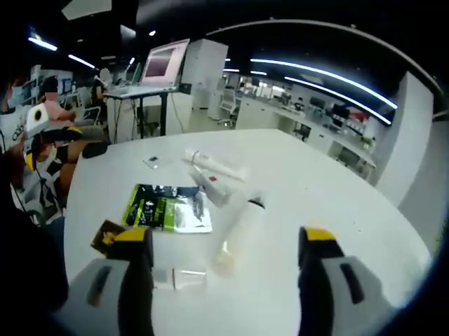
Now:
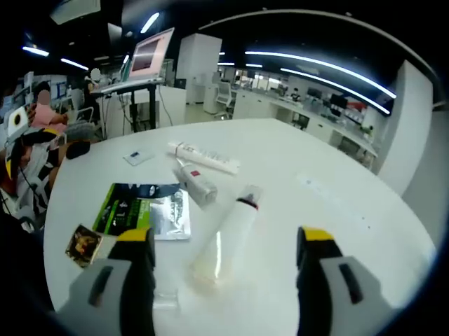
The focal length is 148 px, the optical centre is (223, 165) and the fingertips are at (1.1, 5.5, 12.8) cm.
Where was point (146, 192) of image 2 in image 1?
[169, 192]
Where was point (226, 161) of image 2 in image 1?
[237, 169]
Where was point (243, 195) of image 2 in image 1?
[252, 198]
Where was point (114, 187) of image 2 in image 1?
[138, 188]
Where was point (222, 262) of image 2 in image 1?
[237, 252]
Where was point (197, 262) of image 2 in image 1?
[218, 251]
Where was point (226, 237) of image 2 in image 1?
[240, 232]
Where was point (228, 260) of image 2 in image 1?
[241, 251]
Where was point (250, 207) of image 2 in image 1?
[258, 207]
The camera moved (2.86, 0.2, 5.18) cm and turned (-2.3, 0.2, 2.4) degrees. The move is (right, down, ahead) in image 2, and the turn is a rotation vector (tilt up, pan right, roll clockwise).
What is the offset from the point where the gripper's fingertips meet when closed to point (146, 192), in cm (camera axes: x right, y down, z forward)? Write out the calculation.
Match in image 1: (169, 192)
Lens distortion: too large to triangulate
Depth ≈ 23.5 cm
Right of the camera ≈ -13.8 cm
Down from the camera ≈ 4.7 cm
From the fingertips = (right, down, depth) - fingertips = (-13.8, 4.7, 23.5) - (1.1, 5.5, 12.8) = (-14.9, -0.8, 10.7) cm
Between the fingers? no
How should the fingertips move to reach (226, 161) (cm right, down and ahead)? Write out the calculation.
Match in image 1: (237, 169)
Lens distortion: too large to triangulate
Depth ≈ 34.7 cm
Right of the camera ≈ 0.7 cm
Down from the camera ≈ -1.1 cm
From the fingertips = (right, down, depth) - fingertips = (0.7, -1.1, 34.7) - (1.1, 5.5, 12.8) = (-0.4, -6.6, 21.9) cm
Between the fingers? no
